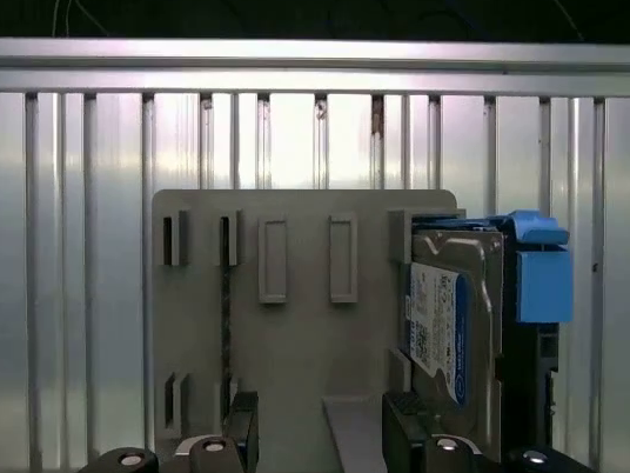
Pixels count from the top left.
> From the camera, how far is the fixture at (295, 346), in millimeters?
Approx. 317 millimeters.
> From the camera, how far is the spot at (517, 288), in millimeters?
Approx. 174 millimeters.
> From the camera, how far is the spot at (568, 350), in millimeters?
Approx. 341 millimeters.
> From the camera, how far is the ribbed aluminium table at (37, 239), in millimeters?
Approx. 310 millimeters.
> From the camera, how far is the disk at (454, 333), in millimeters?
Approx. 220 millimeters.
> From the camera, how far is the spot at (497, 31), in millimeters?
Approx. 1152 millimeters.
